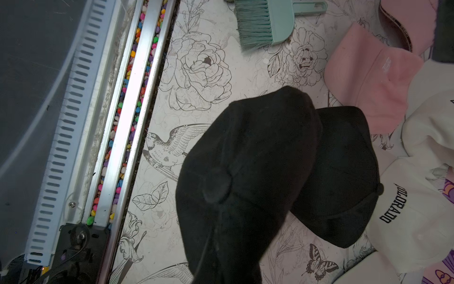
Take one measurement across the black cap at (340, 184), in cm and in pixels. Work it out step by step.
Real size: about 21.2 cm
Edge pixels: (326, 240), (360, 110)
Size in pixels = sqrt((360 - 326)^2 + (240 - 110)^2) = 134 px
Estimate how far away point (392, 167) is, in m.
0.36
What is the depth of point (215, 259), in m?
0.07
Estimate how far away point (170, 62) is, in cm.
29.0
